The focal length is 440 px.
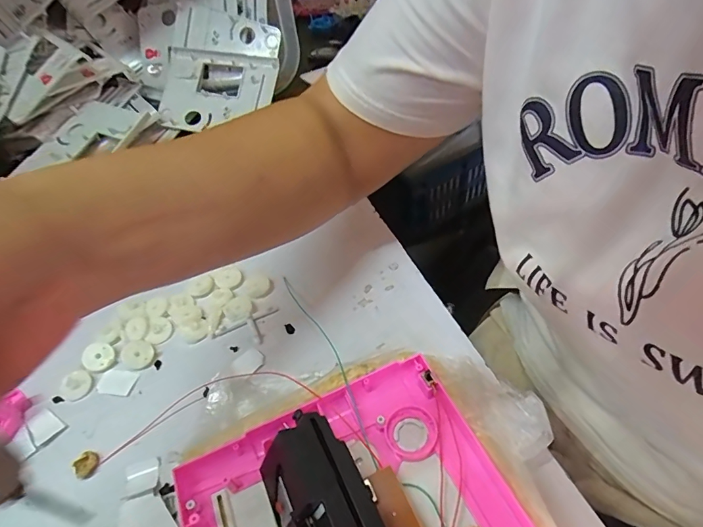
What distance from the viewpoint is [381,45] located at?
27.3cm

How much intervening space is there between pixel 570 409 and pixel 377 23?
0.989ft

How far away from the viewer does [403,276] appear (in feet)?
1.27

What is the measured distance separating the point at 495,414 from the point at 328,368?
5.01 inches

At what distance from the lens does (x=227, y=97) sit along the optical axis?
58.5 centimetres

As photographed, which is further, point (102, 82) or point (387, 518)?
point (102, 82)

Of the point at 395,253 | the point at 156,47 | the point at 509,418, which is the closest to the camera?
the point at 509,418

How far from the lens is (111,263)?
18.9 centimetres

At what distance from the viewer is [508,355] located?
389 mm

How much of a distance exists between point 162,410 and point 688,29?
14.57 inches

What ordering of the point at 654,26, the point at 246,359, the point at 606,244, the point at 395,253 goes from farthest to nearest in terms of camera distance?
the point at 395,253 > the point at 246,359 > the point at 606,244 > the point at 654,26

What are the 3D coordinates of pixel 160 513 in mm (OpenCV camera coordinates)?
(-119, 156, 275)

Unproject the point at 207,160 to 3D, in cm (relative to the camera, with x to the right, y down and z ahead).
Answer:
(-8.0, -5.7, 24.7)

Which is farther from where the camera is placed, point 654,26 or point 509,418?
point 509,418

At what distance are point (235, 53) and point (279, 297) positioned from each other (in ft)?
1.28

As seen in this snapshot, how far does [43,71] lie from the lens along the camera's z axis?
537 millimetres

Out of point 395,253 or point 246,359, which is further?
point 395,253

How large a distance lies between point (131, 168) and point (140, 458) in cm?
20.4

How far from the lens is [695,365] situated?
187 millimetres

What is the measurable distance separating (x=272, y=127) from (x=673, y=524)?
0.37 metres

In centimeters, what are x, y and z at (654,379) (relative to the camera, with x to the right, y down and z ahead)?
(14.8, 5.7, 21.0)

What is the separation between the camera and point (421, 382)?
0.28m

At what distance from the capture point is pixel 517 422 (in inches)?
10.21
